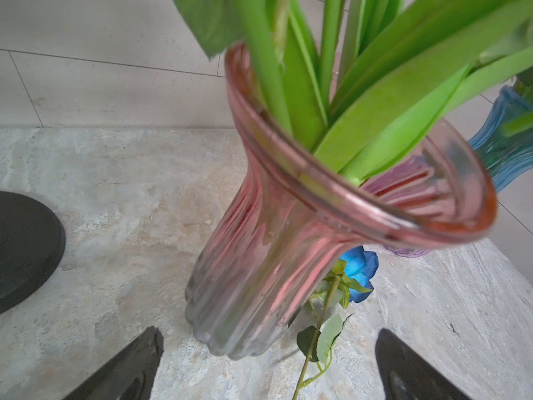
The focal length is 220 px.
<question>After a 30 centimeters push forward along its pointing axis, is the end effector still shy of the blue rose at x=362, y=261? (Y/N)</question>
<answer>N.</answer>
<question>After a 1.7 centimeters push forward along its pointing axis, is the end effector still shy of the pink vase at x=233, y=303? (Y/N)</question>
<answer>Y.</answer>
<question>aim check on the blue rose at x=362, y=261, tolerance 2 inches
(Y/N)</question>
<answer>N.</answer>
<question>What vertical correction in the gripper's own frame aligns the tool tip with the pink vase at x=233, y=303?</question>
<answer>Down 2.9 centimeters.</answer>
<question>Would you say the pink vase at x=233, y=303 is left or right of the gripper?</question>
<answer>left</answer>
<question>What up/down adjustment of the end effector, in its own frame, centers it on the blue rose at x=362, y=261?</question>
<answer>Down 7.5 centimeters.</answer>
